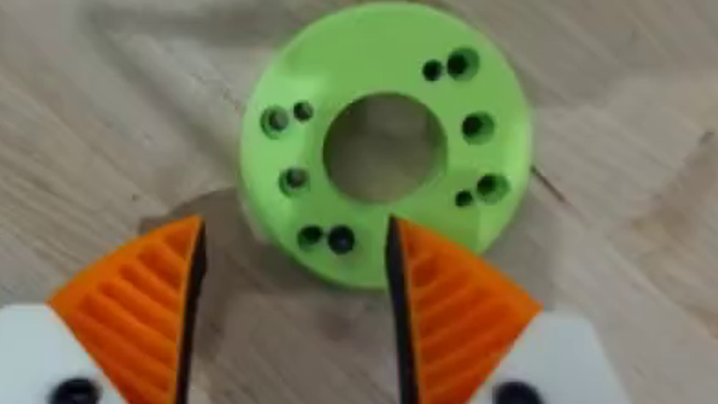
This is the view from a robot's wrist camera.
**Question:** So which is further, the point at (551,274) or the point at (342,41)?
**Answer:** point at (551,274)

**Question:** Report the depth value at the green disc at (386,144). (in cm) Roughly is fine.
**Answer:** 23

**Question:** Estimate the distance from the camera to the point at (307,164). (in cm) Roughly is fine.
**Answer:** 21

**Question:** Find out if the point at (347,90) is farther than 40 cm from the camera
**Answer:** nope

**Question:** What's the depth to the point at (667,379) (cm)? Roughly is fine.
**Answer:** 25

